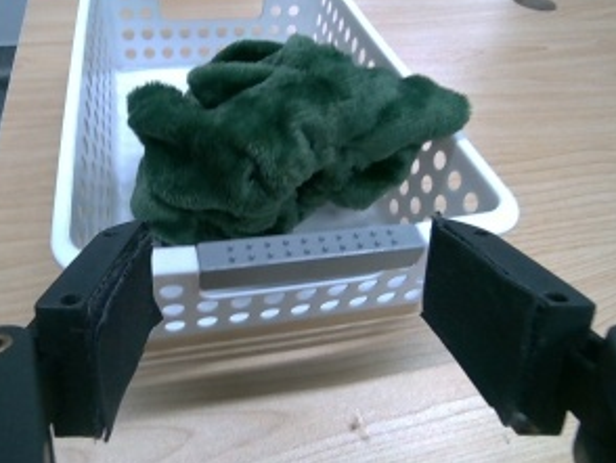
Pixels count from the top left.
Measured across, the cloth at (292,130) comes to 8 cm.
In the real world, the longest dimension of the cloth at (292,130) is about 15 cm.
